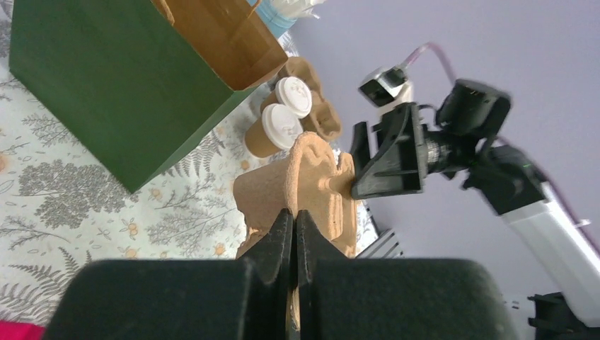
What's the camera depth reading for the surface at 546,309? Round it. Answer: ~43 cm
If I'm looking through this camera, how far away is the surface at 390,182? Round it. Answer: ~33 cm
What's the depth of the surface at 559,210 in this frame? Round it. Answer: ~36 cm
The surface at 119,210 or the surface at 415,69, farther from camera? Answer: the surface at 415,69
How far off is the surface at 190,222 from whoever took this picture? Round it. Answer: ~48 cm
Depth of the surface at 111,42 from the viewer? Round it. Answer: ~28 cm
